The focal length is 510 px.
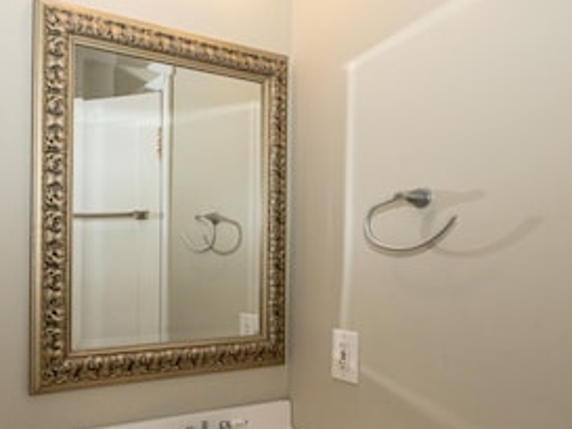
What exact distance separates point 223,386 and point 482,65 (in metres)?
0.97

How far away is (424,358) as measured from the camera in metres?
1.21

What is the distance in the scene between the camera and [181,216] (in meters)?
1.34

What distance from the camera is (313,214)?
1.50 meters

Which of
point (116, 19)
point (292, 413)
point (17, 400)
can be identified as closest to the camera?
point (17, 400)

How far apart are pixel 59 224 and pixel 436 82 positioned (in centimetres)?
88

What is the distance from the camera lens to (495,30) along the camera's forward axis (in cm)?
115

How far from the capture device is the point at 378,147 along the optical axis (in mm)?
1338

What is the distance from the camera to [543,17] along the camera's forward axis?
3.57ft

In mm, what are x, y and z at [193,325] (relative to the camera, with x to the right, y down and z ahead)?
(-260, 301, 1348)

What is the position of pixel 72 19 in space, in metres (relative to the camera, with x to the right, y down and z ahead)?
(-0.51, -0.46, 1.14)

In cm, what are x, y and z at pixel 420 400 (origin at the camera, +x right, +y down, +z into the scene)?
(27, 41, 121)

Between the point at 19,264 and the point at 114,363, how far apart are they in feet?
1.09

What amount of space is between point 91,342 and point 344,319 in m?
0.65

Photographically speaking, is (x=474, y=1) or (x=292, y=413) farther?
(x=292, y=413)

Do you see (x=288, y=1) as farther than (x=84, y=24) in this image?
Yes

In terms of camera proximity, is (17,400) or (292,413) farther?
(292,413)

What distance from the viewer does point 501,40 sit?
114 centimetres

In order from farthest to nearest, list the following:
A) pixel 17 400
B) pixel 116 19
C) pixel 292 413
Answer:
pixel 292 413 > pixel 116 19 > pixel 17 400

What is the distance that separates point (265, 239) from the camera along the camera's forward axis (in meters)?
1.49

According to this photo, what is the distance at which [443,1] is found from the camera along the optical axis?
4.06ft

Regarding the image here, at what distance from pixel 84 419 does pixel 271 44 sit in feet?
3.77

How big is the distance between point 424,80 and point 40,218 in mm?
904
